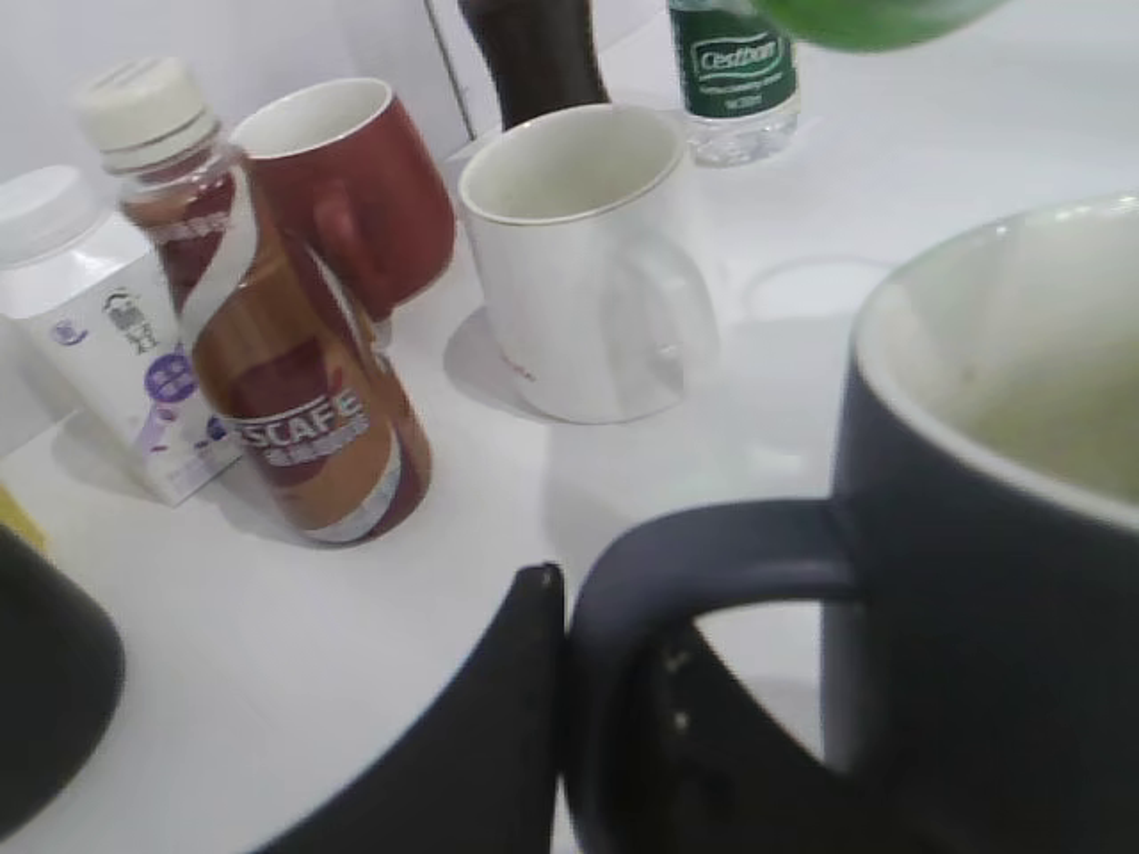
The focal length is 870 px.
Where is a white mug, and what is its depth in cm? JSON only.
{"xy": [588, 249], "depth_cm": 27.6}
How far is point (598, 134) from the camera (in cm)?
32.7
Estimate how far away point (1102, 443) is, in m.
0.132
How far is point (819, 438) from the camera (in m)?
0.293
